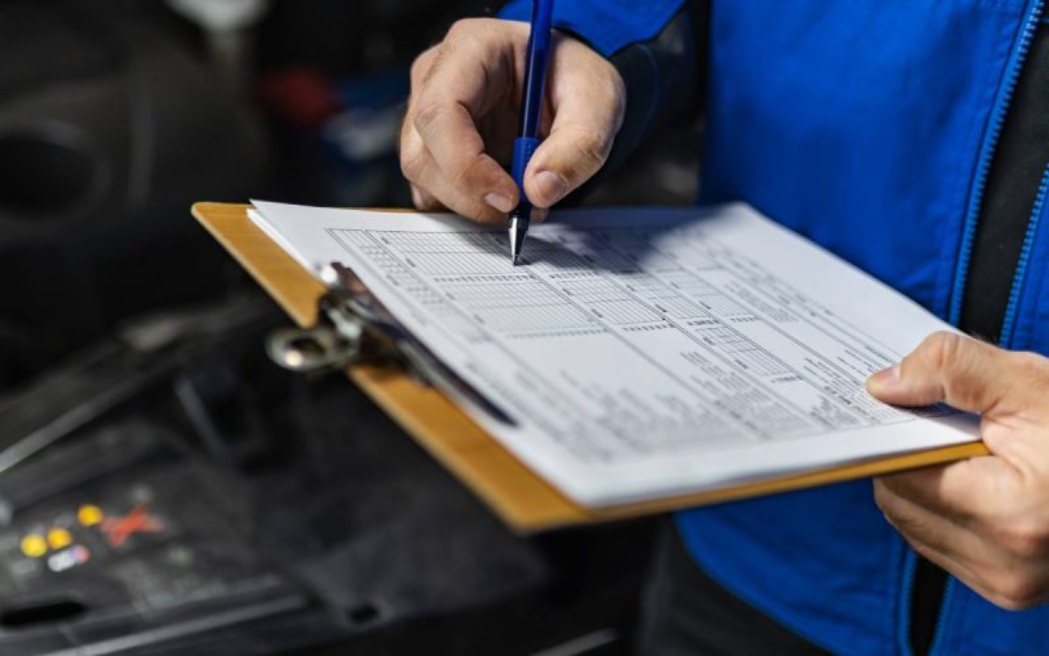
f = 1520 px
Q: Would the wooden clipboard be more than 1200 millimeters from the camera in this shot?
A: No
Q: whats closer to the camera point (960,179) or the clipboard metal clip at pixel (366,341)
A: The clipboard metal clip at pixel (366,341)
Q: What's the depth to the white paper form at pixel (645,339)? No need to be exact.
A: 663 millimeters
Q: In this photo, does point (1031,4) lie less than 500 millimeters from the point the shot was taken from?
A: No
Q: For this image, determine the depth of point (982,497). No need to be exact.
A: 636 millimeters
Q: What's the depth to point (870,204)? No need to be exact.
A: 779 millimeters
